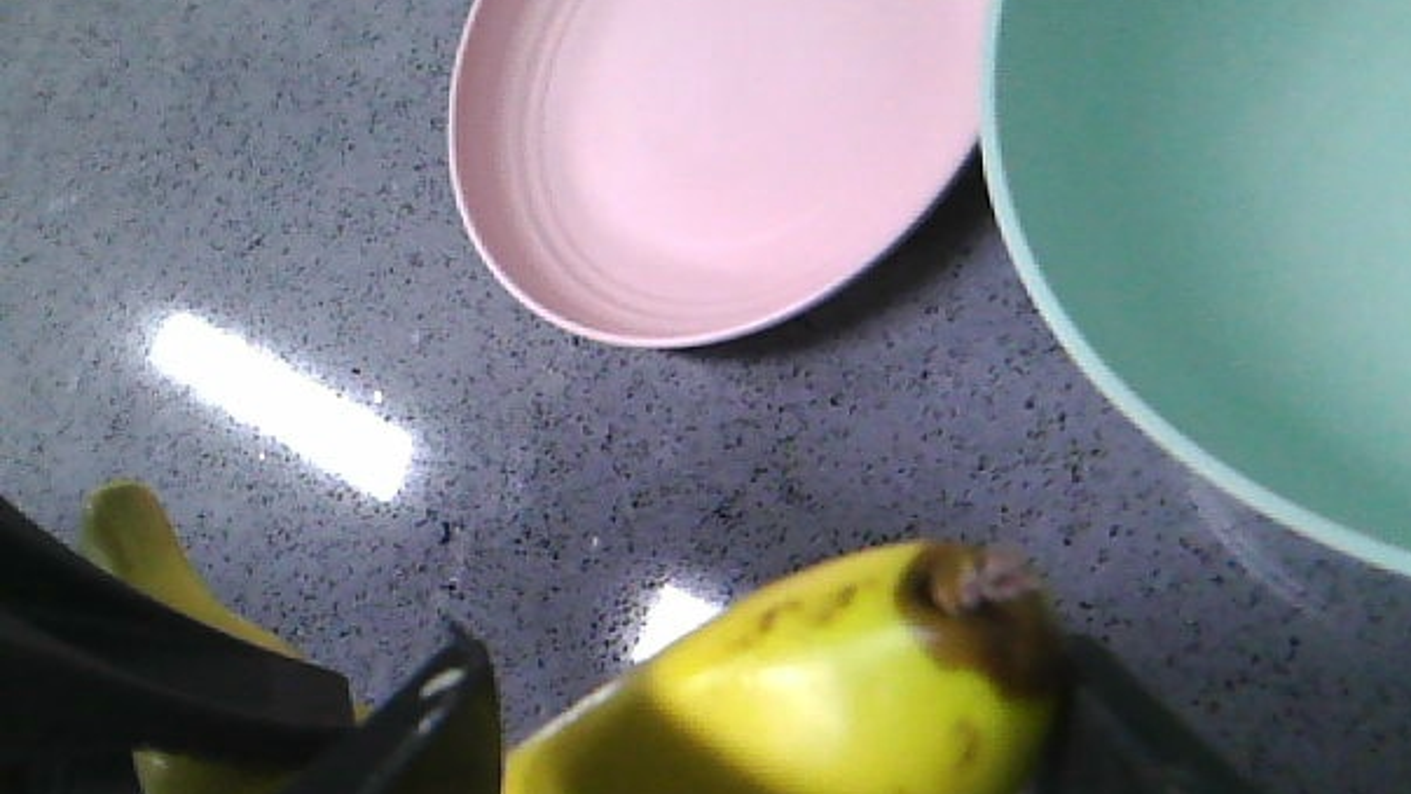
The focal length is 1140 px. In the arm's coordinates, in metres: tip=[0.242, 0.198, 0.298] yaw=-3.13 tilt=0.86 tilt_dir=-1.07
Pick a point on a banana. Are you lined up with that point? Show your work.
Banana: at (778, 783)
Spot straight below the gripper: (764, 720)
Offset right in the picture ≈ 0.005 m
Offset up in the picture ≈ -0.006 m
Picture right, in the arm's axes = (cos(yaw), sin(yaw)) = (cos(-3.13), sin(-3.13)) = (-1.000, -0.012)
Picture up, in the arm's axes = (-sin(yaw), cos(yaw)) = (0.012, -1.000)
Move = offset right × picture right + offset up × picture up = 0.005 × (-1.000, -0.012) + (-0.006) × (0.012, -1.000) = (-0.005, 0.006) m
New position = tip + move = (0.242, 0.198) + (-0.005, 0.006) = (0.237, 0.204) m
Distance to move = √((-0.005)² + 0.006²) = 0.008 m
Lined up (within 0.02 m)? 0.008 < 0.02, so yes
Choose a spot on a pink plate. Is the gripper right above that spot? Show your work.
Pink plate: at (719, 71)
Spot straight below the gripper: (764, 720)
Offset right in the picture ≈ -0.091 m
Offset up in the picture ≈ 0.218 m
Picture right, in the arm's axes = (cos(yaw), sin(yaw)) = (cos(-3.13), sin(-3.13)) = (-1.000, -0.012)
Picture up, in the arm's axes = (-sin(yaw), cos(yaw)) = (0.012, -1.000)
Move = offset right × picture right + offset up × picture up = -0.091 × (-1.000, -0.012) + 0.218 × (0.012, -1.000) = (0.094, -0.217) m
New position = tip + move = (0.242, 0.198) + (0.094, -0.217) = (0.336, -0.019) m
Distance to move = √(0.094² + (-0.217)²) = 0.236 m
Lined up (within 0.02 m)? 0.236 ≥ 0.02, so no
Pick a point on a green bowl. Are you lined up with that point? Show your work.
Green bowl: at (1241, 139)
Spot straight below the gripper: (764, 720)
Offset right in the picture ≈ 0.051 m
Offset up in the picture ≈ 0.131 m
Picture right, in the arm's axes = (cos(yaw), sin(yaw)) = (cos(-3.13), sin(-3.13)) = (-1.000, -0.012)
Picture up, in the arm's axes = (-sin(yaw), cos(yaw)) = (0.012, -1.000)
Move = offset right × picture right + offset up × picture up = 0.051 × (-1.000, -0.012) + 0.131 × (0.012, -1.000) = (-0.049, -0.132) m
New position = tip + move = (0.242, 0.198) + (-0.049, -0.132) = (0.193, 0.066) m
Distance to move = √((-0.049)² + (-0.132)²) = 0.141 m
Lined up (within 0.02 m)? 0.141 ≥ 0.02, so no
